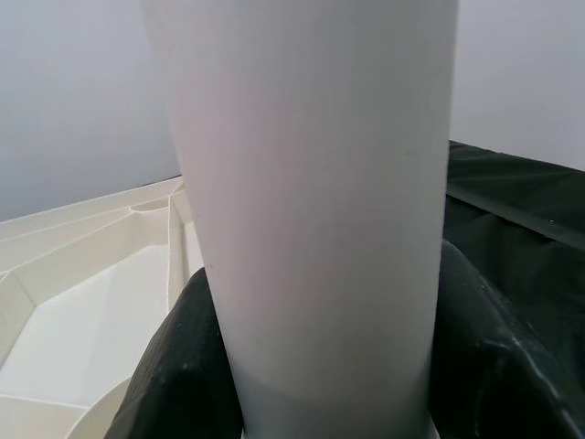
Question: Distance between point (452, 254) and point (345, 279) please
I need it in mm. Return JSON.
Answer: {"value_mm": 29}

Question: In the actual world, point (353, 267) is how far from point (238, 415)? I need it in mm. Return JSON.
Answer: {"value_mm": 36}

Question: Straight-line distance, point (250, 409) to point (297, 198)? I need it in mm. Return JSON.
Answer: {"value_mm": 39}

